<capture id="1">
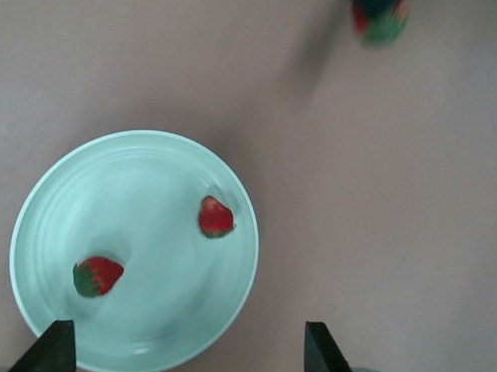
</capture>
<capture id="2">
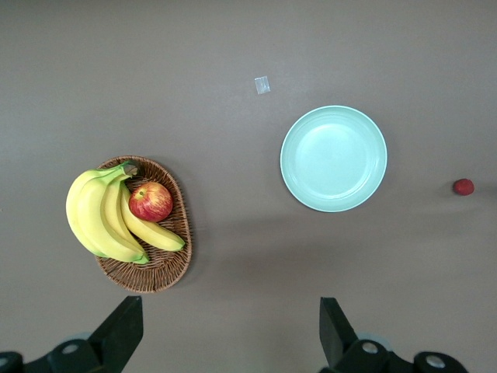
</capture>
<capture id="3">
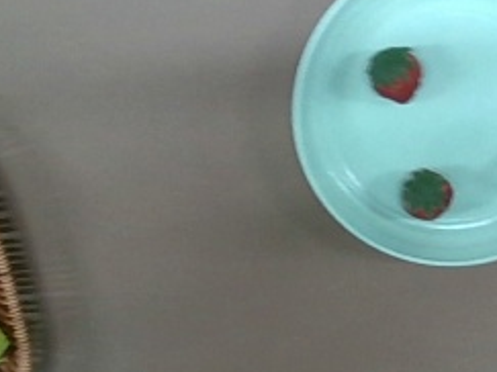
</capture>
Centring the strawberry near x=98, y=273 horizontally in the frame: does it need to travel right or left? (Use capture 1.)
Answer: Right.
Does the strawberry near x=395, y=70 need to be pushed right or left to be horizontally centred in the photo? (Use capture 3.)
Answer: Left.
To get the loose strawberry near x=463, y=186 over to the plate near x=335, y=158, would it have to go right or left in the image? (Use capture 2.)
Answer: Left.
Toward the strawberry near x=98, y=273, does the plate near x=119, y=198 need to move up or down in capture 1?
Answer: Down.
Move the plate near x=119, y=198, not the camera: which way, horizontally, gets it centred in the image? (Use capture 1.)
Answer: Right.
